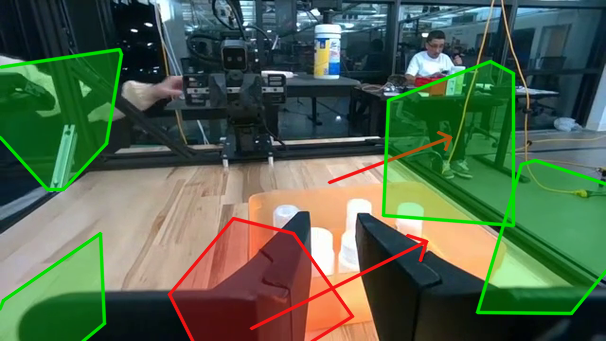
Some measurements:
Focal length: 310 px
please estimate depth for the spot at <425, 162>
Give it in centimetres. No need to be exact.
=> 70
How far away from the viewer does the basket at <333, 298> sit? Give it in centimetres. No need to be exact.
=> 27
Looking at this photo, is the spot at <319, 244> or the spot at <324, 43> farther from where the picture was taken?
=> spot at <324, 43>
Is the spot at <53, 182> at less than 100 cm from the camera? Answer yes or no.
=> yes
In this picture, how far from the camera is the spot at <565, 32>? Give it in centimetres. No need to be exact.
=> 379
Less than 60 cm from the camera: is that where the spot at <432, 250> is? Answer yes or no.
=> yes
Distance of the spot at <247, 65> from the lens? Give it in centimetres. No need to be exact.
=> 57
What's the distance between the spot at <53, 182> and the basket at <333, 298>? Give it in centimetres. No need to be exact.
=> 60
